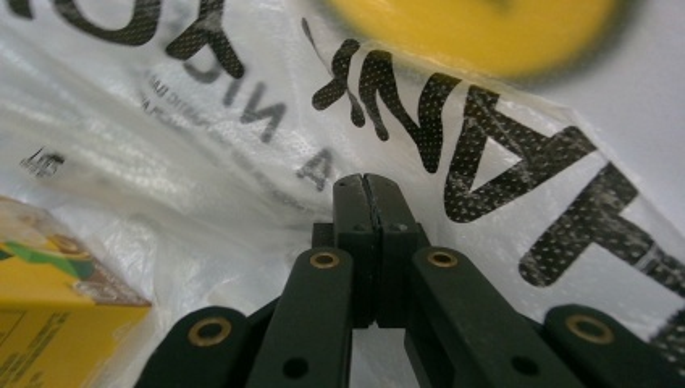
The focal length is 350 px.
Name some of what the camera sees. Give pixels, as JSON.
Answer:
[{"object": "clear plastic bag", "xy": [202, 152]}]

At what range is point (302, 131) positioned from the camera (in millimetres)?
126

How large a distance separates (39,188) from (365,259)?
0.428ft

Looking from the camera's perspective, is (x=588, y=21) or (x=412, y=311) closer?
(x=412, y=311)

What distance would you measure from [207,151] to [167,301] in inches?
2.02

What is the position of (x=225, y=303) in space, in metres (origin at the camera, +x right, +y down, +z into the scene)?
(-0.035, 0.033, 0.106)

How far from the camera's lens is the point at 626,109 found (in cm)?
11.1

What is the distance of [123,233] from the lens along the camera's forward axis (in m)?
0.120

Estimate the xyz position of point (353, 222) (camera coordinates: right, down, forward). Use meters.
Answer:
(0.003, 0.007, 0.082)

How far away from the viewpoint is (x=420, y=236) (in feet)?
0.277

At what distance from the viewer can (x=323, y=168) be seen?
0.118 metres

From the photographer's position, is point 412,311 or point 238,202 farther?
point 238,202

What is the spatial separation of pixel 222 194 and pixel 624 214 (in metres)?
0.124

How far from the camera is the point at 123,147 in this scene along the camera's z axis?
127 millimetres

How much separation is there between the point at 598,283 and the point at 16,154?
20.3 cm

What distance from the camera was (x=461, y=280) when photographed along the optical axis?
0.216 feet

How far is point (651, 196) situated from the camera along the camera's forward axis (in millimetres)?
100

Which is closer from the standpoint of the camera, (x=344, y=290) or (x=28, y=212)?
(x=344, y=290)
